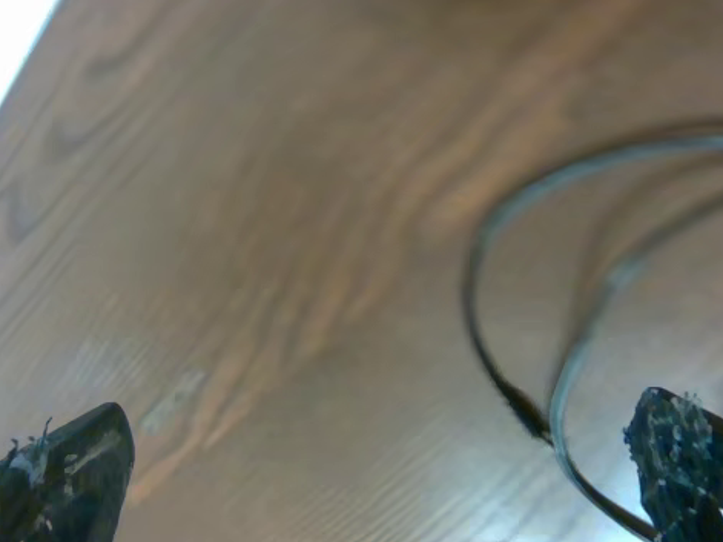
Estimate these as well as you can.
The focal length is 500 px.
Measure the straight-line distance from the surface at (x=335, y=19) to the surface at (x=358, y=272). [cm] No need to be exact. 15 cm.
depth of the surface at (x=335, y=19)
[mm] 298 mm.
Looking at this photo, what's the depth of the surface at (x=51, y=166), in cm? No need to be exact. 41 cm.
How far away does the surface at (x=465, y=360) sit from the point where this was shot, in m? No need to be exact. 0.28 m.
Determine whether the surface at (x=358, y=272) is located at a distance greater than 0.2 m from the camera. Yep.
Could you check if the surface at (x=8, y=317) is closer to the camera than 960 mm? Yep.
